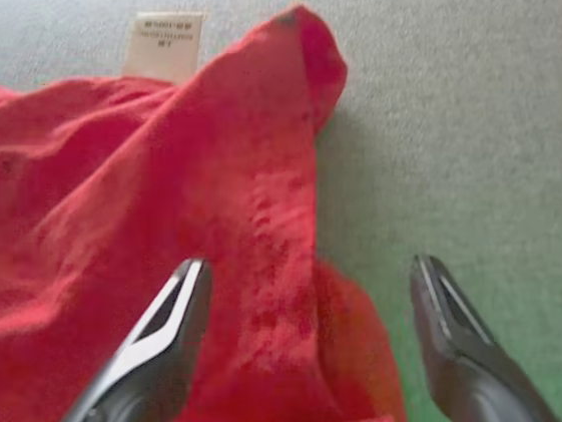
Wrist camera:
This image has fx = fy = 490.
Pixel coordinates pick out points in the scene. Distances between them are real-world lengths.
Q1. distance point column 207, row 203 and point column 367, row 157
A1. Approximately 5.6 cm

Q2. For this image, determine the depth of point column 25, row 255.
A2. Approximately 15.2 cm

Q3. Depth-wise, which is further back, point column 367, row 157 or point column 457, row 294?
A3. Point column 367, row 157

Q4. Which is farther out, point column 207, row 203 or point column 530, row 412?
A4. Point column 207, row 203

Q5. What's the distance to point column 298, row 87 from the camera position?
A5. Approximately 13.8 cm

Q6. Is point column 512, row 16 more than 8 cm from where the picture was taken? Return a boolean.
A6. True

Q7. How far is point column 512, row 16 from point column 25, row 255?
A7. Approximately 18.4 cm

